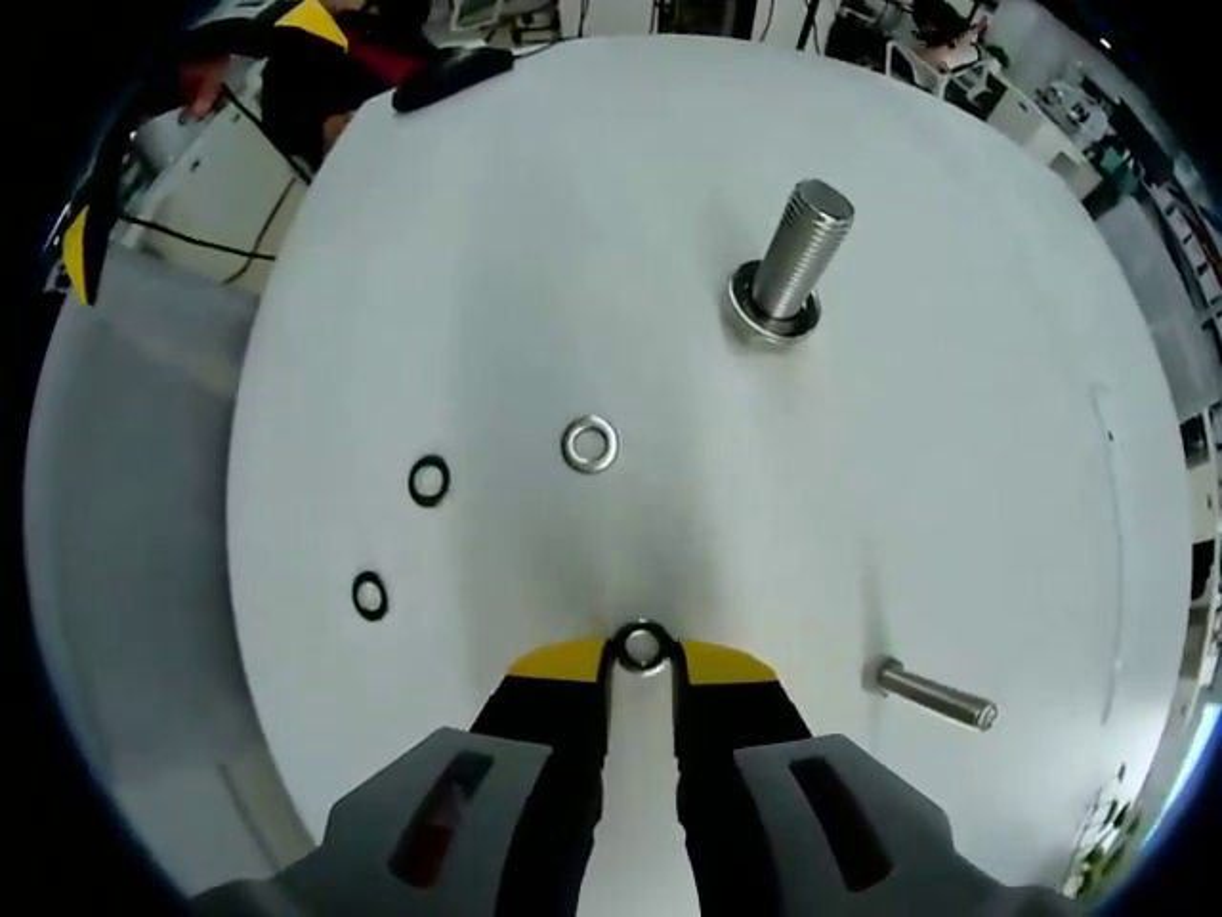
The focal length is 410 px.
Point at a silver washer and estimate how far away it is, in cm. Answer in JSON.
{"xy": [592, 442], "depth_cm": 13.8}
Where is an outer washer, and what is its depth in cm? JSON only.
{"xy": [369, 597], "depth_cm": 12.6}
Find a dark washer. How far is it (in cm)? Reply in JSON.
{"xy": [430, 482], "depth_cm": 13.5}
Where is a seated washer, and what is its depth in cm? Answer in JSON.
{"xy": [743, 308], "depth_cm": 13.0}
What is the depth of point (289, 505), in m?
0.134
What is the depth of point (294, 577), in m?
0.127
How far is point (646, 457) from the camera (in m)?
0.136
